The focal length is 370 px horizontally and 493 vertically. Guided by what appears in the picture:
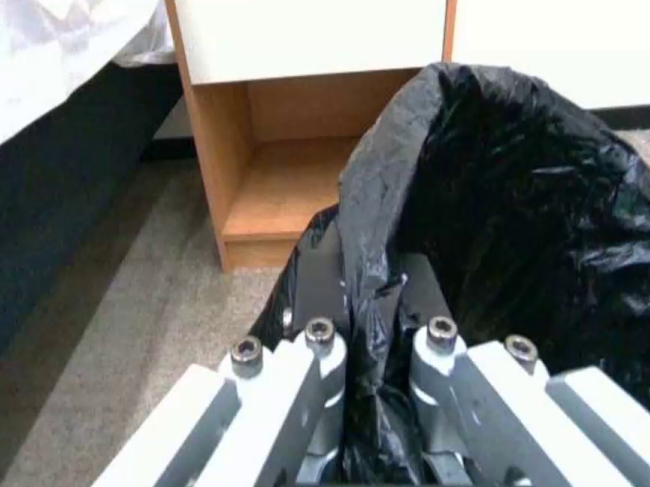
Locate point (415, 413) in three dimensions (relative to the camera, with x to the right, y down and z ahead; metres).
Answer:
(0.024, 0.034, 0.095)

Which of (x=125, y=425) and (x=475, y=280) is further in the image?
(x=125, y=425)

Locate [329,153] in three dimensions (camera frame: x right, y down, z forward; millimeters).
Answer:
(9, -157, 843)

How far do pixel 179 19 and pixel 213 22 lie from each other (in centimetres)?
4.8

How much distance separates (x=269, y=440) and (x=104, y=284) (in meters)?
0.761

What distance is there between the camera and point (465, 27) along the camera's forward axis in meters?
0.843

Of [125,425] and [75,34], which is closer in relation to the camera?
[75,34]

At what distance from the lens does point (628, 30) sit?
0.827m

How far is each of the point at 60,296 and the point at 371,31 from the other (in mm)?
668

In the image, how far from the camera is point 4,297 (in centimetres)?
35.2

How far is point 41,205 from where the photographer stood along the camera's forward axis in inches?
15.50

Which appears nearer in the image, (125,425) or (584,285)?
(584,285)

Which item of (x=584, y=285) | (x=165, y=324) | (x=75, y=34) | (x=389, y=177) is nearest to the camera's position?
(x=389, y=177)

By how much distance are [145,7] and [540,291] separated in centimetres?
46.3

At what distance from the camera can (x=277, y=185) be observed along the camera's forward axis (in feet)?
2.503

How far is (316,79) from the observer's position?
0.843 meters

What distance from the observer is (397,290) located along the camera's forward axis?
0.103m

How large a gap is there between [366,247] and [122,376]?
22.91 inches

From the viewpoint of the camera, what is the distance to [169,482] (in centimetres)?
6.5

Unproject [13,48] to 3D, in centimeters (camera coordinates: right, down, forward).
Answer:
(-25.1, -11.8, 28.8)

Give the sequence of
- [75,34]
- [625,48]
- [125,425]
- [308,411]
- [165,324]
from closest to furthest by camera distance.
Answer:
[308,411], [75,34], [125,425], [165,324], [625,48]

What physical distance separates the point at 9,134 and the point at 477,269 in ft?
1.247

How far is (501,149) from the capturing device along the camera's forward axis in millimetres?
177
